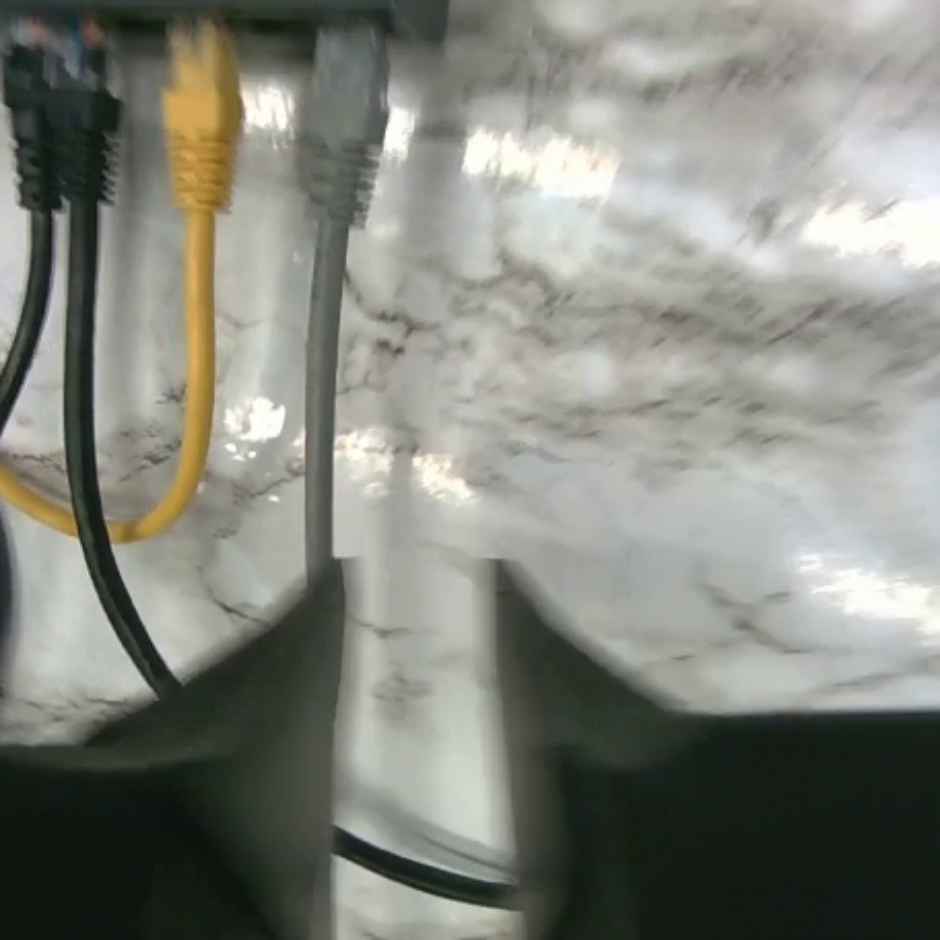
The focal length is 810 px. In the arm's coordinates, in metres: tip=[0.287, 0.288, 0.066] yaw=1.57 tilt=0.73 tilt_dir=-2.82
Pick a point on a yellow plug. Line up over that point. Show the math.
Yellow plug: pixel (200, 104)
Going straight down, the gripper lands at: (483, 515)
Offset right in the image ~ -0.050 m
Offset up in the image ~ 0.091 m
Image right, in the arm's axes = (cos(yaw), sin(yaw)) = (cos(1.57), sin(1.57)) = (0.001, 1.000)
Image up, in the arm's axes = (-sin(yaw), cos(yaw)) = (-1.000, 0.001)
Move = offset right * image right + offset up * image up = -0.050 * (0.001, 1.000) + 0.091 * (-1.000, 0.001) = (-0.091, -0.050) m
New position = tip + move = (0.287, 0.288) + (-0.091, -0.050) = (0.196, 0.238) m
Distance to move = sqrt((-0.091)**2 + (-0.050)**2) = 0.104 m
Lined up to begin with (within 0.02 m)? 0.104 >= 0.02, so no
